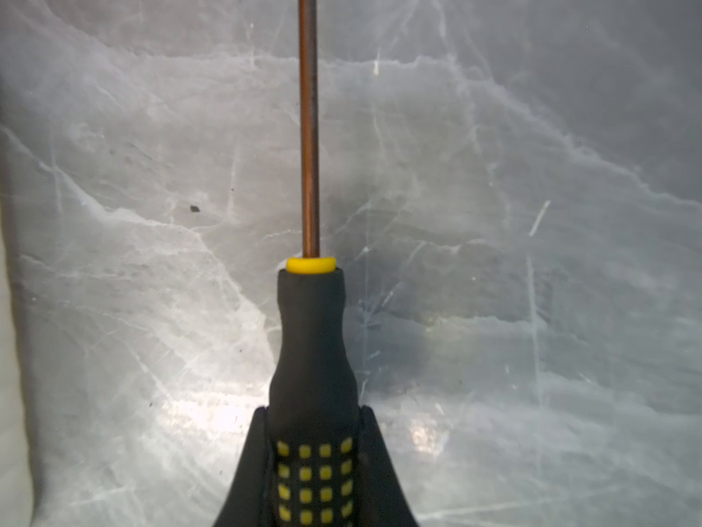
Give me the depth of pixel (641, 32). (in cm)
9.4 cm from the camera.

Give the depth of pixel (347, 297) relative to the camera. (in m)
Somewhere near 0.107 m.

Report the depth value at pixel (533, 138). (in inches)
The camera is 3.9 in from pixel (533, 138).

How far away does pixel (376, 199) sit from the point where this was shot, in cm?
I'd say 10.2 cm.

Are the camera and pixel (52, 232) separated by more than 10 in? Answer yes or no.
No

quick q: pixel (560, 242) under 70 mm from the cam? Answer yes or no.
No

